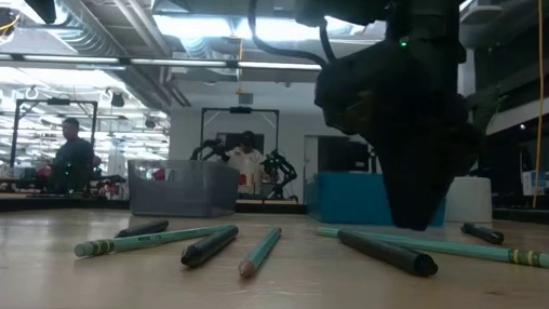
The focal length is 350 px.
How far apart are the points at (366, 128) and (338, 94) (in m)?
0.043
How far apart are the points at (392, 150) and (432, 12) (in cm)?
10.7
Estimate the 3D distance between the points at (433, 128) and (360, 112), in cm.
8.9
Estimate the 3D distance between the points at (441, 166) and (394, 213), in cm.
5.6
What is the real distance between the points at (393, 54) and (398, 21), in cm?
9.9
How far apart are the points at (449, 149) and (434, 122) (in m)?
0.058
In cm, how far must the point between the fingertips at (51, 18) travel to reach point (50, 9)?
1.6
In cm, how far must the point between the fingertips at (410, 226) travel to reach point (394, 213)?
1.9
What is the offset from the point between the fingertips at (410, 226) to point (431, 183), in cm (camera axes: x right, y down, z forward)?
2.1, -3.1, 1.1
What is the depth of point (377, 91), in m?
0.226
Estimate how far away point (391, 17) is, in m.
0.281
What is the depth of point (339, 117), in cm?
31.1
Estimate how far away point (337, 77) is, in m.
0.218
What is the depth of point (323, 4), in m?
0.266
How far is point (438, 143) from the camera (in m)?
0.236
